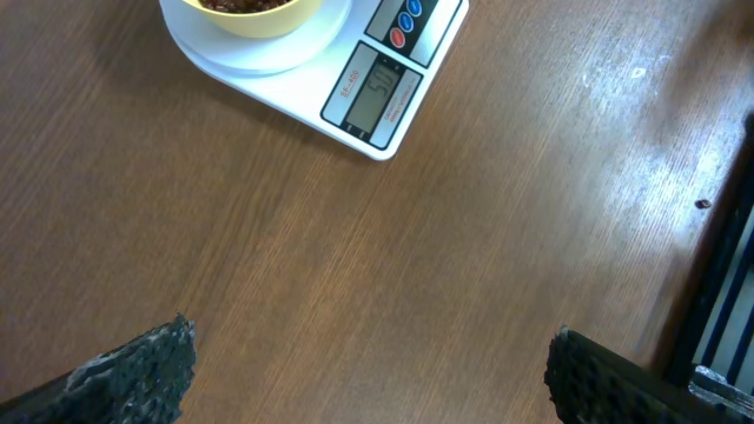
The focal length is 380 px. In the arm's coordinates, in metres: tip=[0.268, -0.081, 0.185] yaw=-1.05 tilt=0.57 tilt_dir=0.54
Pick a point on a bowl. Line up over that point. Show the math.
Bowl: pixel (268, 24)
Where the gripper would land: (378, 288)
Gap right in the picture: about -0.072 m
Gap up in the picture: about 0.167 m
Picture right, in the arm's axes = (cos(yaw), sin(yaw)) = (cos(-1.05), sin(-1.05)) = (0.498, -0.867)
Picture up, in the arm's axes = (-sin(yaw), cos(yaw)) = (0.867, 0.498)
Move = gap right * picture right + gap up * picture up = -0.072 * (0.498, -0.867) + 0.167 * (0.867, 0.498) = (0.109, 0.146) m
Goal = tip + move = (0.268, -0.081) + (0.109, 0.146) = (0.377, 0.065) m
Length of the move = sqrt(0.109^2 + 0.146^2) = 0.182 m
Lined up before moving (within 0.02 m)? 0.182 >= 0.02, so no
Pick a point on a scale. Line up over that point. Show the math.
Scale: pixel (344, 74)
Where the gripper would land: (378, 288)
Gap right in the picture: about -0.027 m
Gap up in the picture: about 0.157 m
Picture right, in the arm's axes = (cos(yaw), sin(yaw)) = (cos(-1.05), sin(-1.05)) = (0.498, -0.867)
Picture up, in the arm's axes = (-sin(yaw), cos(yaw)) = (0.867, 0.498)
Move = gap right * picture right + gap up * picture up = -0.027 * (0.498, -0.867) + 0.157 * (0.867, 0.498) = (0.123, 0.102) m
Goal = tip + move = (0.268, -0.081) + (0.123, 0.102) = (0.391, 0.021) m
Length of the move = sqrt(0.123^2 + 0.102^2) = 0.160 m
Lined up before moving (within 0.02 m)? 0.160 >= 0.02, so no
